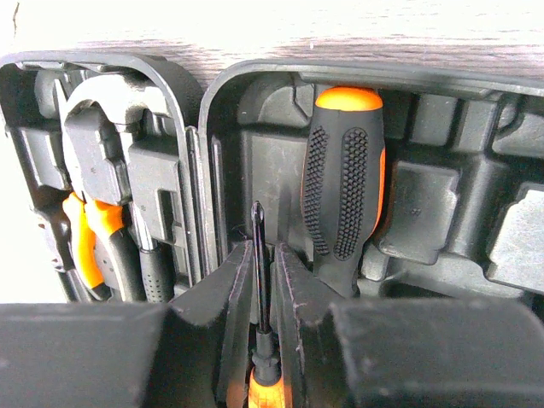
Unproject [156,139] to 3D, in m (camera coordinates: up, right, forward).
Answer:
(0.035, -0.062, 0.180)

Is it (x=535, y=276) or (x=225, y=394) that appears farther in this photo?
(x=535, y=276)

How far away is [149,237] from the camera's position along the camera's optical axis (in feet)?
0.677

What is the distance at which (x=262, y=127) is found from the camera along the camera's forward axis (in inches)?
5.94

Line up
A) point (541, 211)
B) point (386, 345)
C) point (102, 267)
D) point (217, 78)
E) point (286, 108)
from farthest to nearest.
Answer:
1. point (102, 267)
2. point (286, 108)
3. point (217, 78)
4. point (541, 211)
5. point (386, 345)

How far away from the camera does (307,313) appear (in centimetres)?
7.0

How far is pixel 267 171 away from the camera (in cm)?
15.4

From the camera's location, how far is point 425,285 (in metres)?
0.142

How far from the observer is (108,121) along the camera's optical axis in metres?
0.179

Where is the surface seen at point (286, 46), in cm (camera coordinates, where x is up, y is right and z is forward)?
(6.7, 0.6, 14.3)

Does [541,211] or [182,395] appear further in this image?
[541,211]

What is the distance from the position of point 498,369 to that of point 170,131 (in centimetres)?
17.8

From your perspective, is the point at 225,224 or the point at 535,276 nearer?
the point at 535,276

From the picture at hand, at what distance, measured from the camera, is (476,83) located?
9.3cm

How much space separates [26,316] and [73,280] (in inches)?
10.53

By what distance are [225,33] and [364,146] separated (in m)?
0.087

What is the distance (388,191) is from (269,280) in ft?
0.246

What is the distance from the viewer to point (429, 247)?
0.412ft

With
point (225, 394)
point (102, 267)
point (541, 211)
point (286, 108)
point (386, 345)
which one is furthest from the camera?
point (102, 267)

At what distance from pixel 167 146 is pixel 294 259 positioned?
0.096m

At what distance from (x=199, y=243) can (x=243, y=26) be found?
10.3cm

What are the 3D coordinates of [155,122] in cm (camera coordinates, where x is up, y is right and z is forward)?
(4.4, -6.3, 18.1)

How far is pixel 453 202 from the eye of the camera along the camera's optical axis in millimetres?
116
